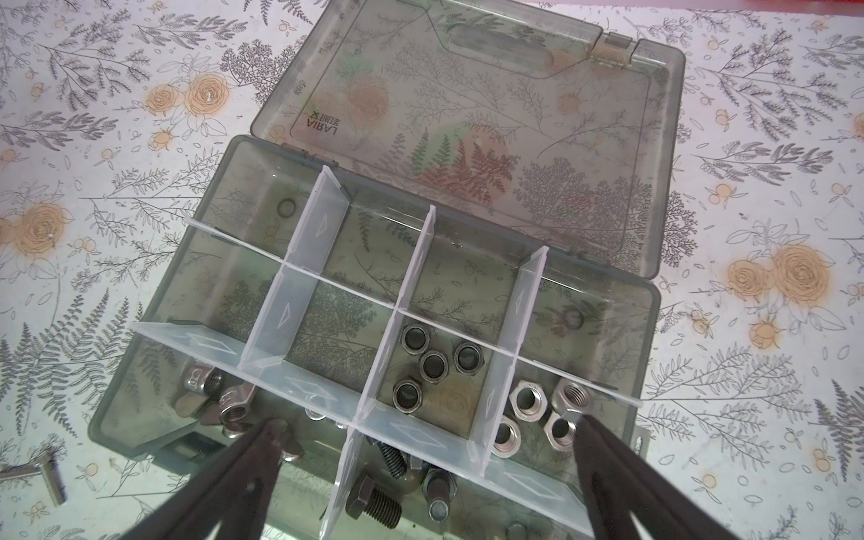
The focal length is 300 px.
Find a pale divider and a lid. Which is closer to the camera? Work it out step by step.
Pale divider: at (484, 443), depth ≈ 17.2 cm
Lid: at (511, 113), depth ≈ 26.3 cm
Compare the depths: 17.2 < 26.3
Answer: pale divider
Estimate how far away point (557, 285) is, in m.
0.233
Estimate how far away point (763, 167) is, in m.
0.249
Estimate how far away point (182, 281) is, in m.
0.206
